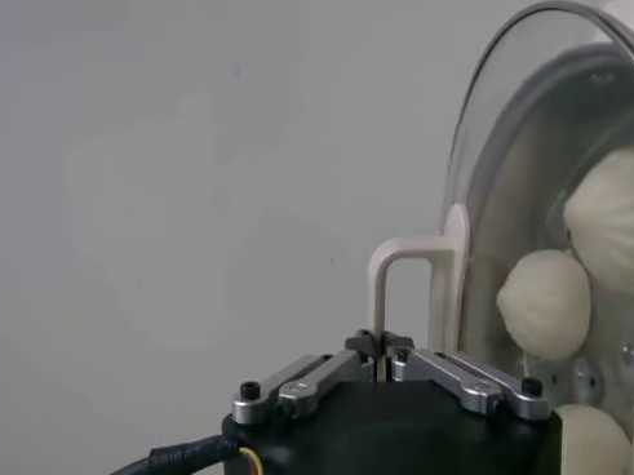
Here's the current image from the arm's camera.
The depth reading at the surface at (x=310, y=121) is 530 millimeters.
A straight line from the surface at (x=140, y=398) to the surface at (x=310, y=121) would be 454 millimeters long.
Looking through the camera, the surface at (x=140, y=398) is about 623 millimeters away.
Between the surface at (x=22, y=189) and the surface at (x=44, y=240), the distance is 71 millimeters.
